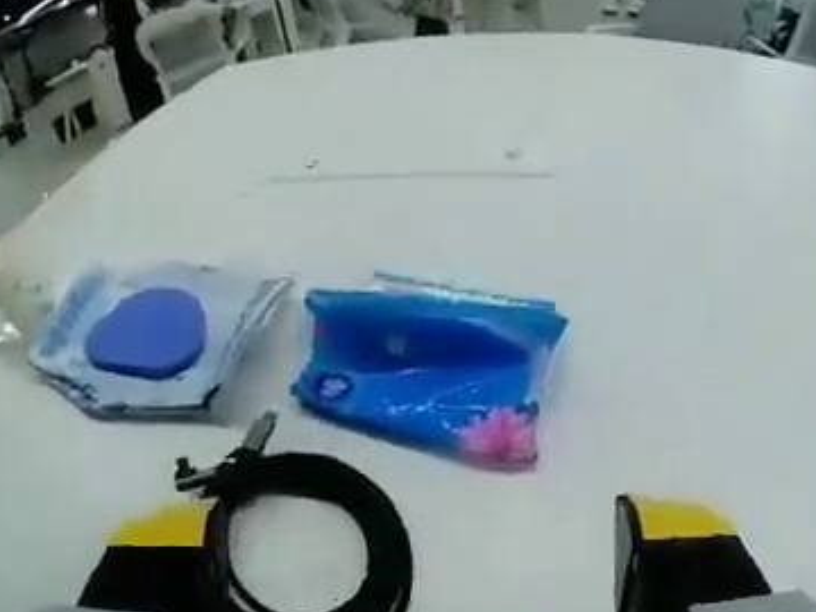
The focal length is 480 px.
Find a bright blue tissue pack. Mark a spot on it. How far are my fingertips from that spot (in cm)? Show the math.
Where the fingertips would meet: at (458, 498), depth ≈ 12.8 cm
Bright blue tissue pack: at (422, 368), depth ≈ 23.9 cm
Ahead = object depth - fingertip depth = 23.9 - 12.8 = 11.1 cm
Right of the fingertips ≈ -0.9 cm
Down from the fingertips ≈ -2.2 cm
Straight-line distance = √(ahead² + right² + down²) = √(11.1² + (-0.9)² + (-2.2)²) = 11.4 cm
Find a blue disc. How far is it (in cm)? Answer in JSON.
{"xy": [150, 334], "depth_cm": 29.1}
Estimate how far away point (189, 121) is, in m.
0.697
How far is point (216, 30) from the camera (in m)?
2.281
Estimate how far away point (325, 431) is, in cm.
23.5
